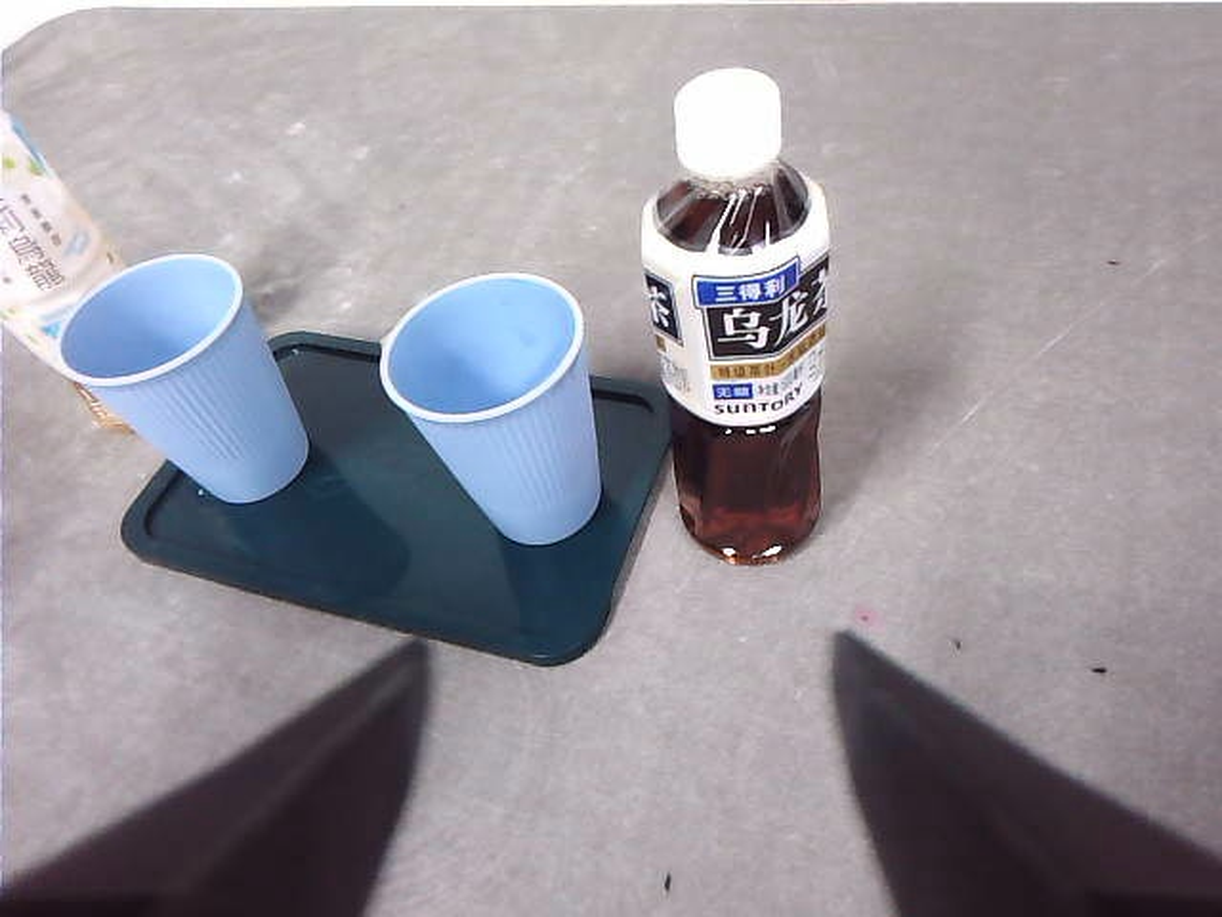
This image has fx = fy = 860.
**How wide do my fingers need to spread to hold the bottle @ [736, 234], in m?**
About 0.058 meters

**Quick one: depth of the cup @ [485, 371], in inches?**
About 15.3 inches

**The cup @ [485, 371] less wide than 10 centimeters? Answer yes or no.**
Yes

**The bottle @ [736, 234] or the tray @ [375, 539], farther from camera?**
The tray

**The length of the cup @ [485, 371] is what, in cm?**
About 11.8 centimeters

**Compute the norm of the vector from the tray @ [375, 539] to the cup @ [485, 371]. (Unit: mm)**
About 104 millimeters

